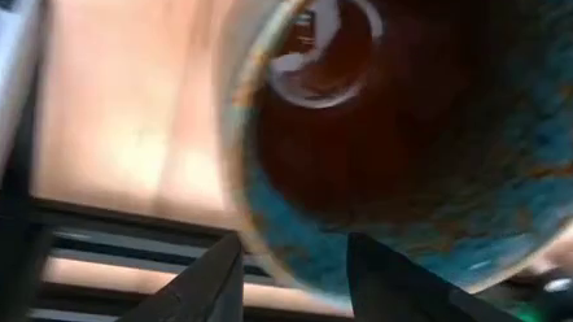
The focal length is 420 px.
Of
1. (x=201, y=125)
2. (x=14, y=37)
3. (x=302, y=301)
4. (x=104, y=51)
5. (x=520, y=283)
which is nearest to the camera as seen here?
(x=14, y=37)

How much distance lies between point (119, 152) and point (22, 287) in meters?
0.07

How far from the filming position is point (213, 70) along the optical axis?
0.587 feet

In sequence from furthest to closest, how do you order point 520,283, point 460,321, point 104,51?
point 520,283, point 104,51, point 460,321

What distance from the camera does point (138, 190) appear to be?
196mm

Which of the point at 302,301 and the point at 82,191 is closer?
the point at 82,191

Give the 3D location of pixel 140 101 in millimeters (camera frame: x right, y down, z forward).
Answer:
(-64, -26, 178)

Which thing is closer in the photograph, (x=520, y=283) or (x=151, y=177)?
(x=151, y=177)

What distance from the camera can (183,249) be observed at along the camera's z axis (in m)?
0.21

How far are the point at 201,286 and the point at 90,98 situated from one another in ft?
0.43

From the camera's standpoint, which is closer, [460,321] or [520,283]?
[460,321]

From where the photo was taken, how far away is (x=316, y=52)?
7.01 inches

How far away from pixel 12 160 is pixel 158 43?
7.8cm

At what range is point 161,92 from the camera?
179 millimetres

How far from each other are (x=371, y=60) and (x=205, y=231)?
11.5 centimetres

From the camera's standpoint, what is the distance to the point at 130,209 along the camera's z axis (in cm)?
20.0

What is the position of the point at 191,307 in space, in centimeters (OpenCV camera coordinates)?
(-1.5, 2.3, 6.4)

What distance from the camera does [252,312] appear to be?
0.24 meters

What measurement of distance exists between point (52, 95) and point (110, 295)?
0.348 ft

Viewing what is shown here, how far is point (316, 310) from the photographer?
0.25 metres

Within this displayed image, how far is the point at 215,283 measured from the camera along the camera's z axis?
7.3 centimetres

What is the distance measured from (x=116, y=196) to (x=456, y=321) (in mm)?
171

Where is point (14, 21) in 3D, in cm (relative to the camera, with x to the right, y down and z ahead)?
(-9.9, -5.1, 14.6)
